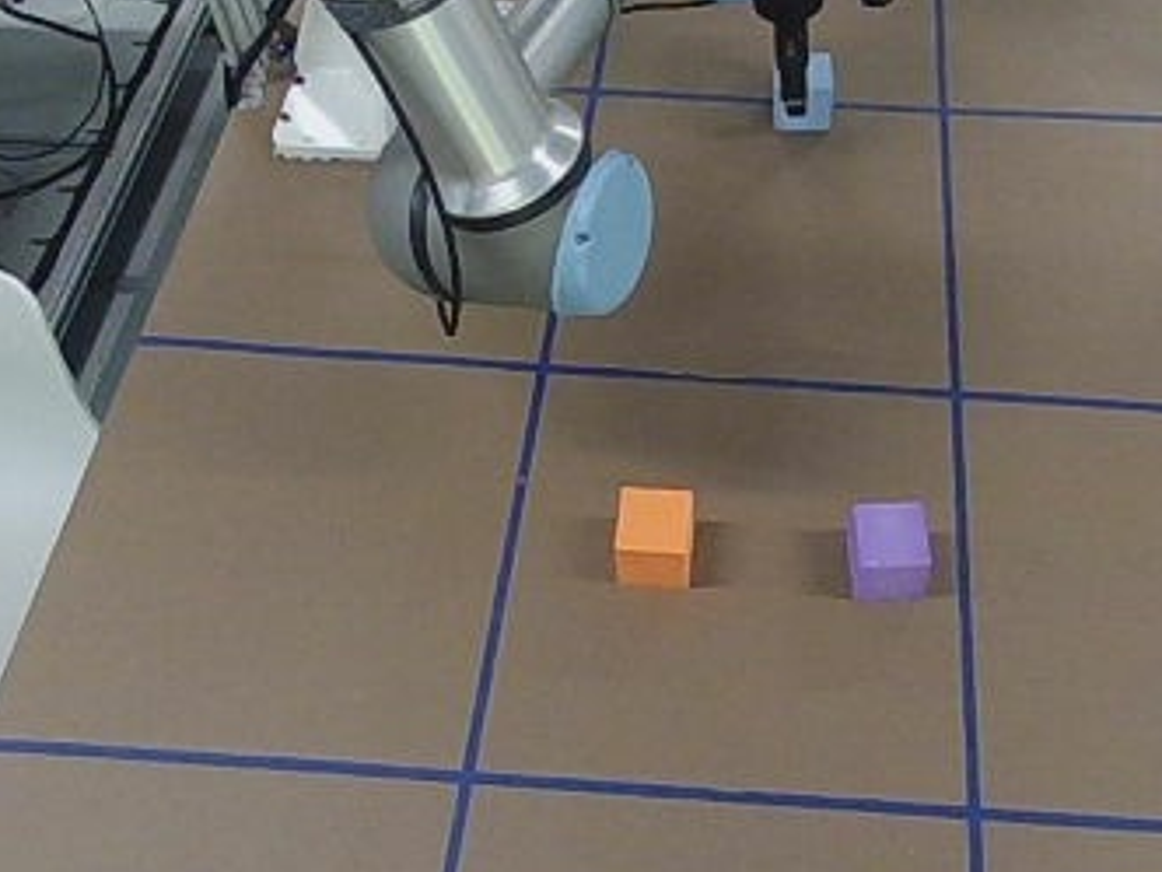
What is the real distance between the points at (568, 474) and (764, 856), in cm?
38.6
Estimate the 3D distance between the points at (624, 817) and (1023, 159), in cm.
83.0
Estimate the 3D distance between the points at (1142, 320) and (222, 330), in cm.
91.2
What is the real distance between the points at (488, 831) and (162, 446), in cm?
48.6
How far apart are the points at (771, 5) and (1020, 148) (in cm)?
33.1
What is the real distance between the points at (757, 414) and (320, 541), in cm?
41.2
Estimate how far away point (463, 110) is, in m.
0.819
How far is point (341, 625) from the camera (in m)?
1.093
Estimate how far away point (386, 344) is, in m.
1.264
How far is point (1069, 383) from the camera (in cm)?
124.2
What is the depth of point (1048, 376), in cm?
124.9
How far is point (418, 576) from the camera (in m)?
1.118
